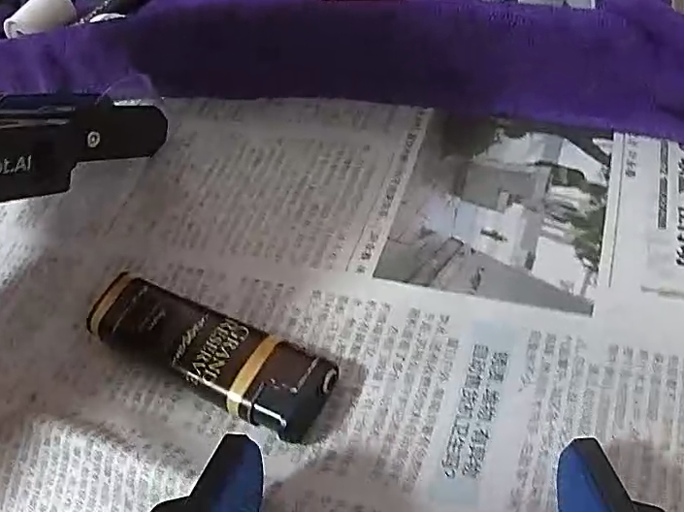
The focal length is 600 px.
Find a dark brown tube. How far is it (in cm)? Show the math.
Location: (215, 359)
Opposite edges: (193, 387), (229, 316)
Size in the image = sqrt((229 - 193)**2 + (387 - 316)**2) = 80 px
Real size ~ 2.0 cm
Distance = focal length * real size / size in the image = 600 * 2.0 / 80 = 15.0 cm
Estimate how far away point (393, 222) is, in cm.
17.2
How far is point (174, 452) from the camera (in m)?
0.14
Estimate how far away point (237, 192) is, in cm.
18.7
